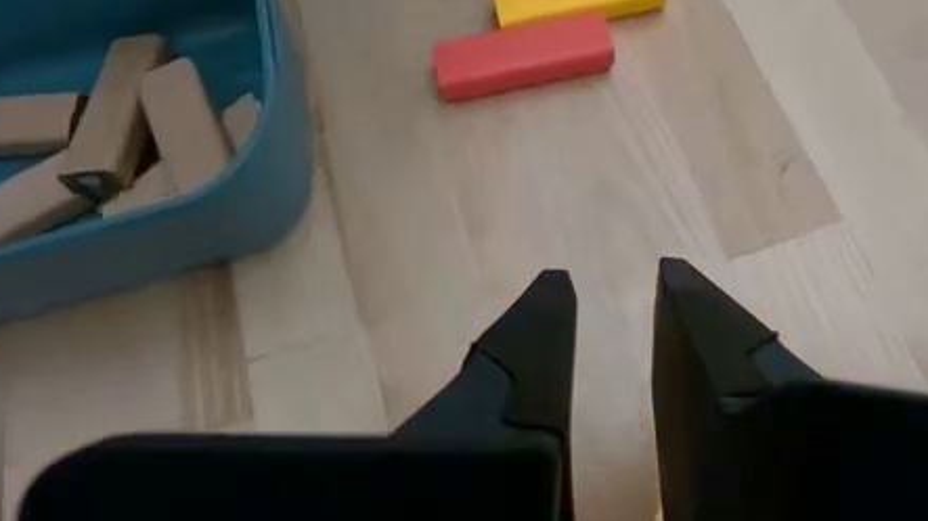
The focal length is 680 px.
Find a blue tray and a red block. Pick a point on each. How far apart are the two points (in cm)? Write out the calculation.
Blue tray: at (9, 36), depth ≈ 28.8 cm
Red block: at (558, 49), depth ≈ 28.5 cm
Offset in the image plane ≈ 23.5 cm
Depth offset = 28.8 - 28.5 = 0.3 cm
Straight-line distance = sqrt(offset in the image plane^2 + depth offset^2) = sqrt(23.5^2 + 0.3^2) = 23.5 cm
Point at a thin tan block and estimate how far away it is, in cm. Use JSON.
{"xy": [9, 126], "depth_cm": 28.4}
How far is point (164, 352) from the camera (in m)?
0.26
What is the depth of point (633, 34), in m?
0.30
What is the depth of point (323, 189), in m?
0.28
